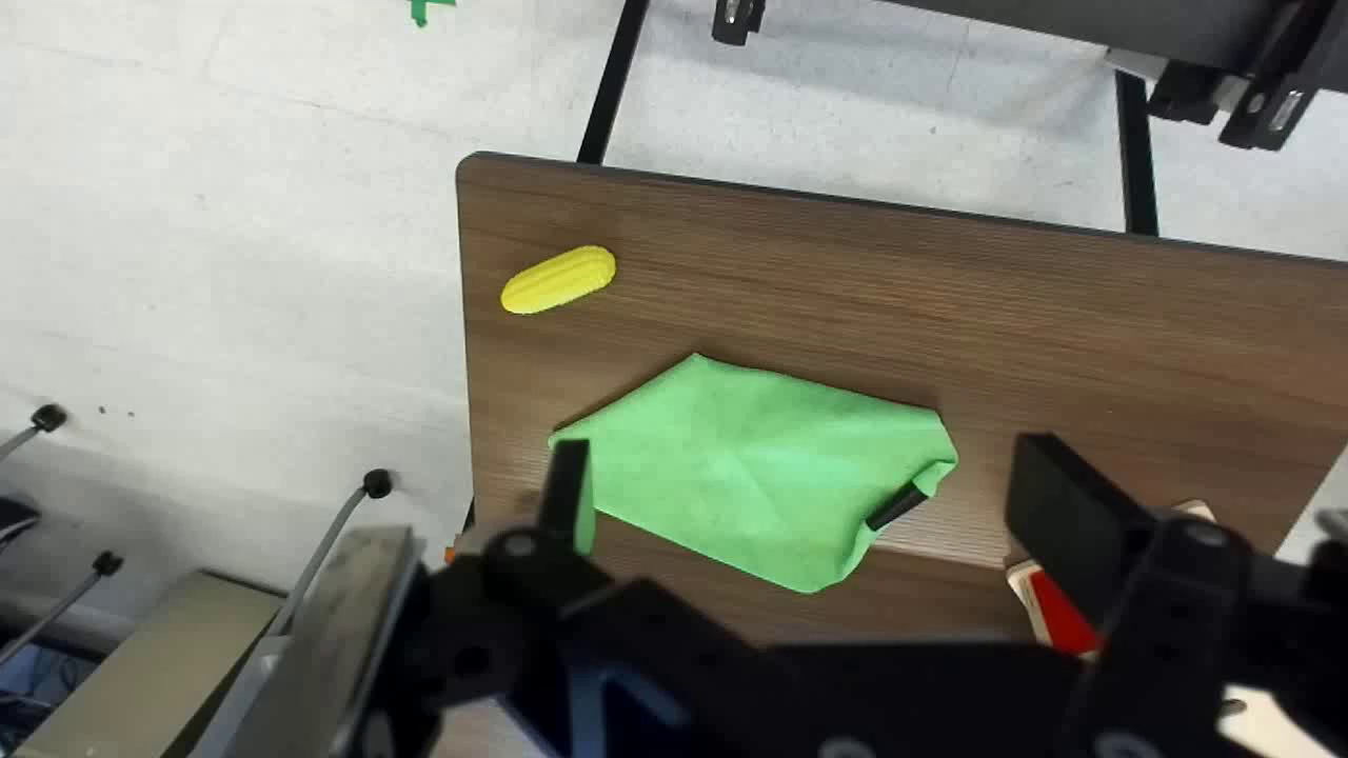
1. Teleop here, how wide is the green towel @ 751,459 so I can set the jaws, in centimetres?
My estimate is 26.5 cm.
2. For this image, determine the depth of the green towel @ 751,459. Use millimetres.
Close to 613 mm.
